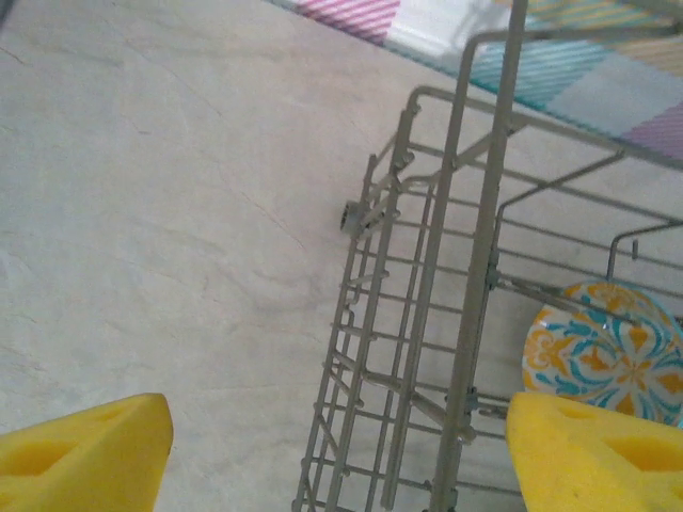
### Let me know the depth of the spot at (384, 123). Give it in millimetres.
379 mm

### Need the closer of the spot at (583, 466) and the spot at (40, 25) to the camera.
the spot at (583, 466)

### Find the distance between the spot at (202, 182) and the camera. Give it in millimetres.
346 mm

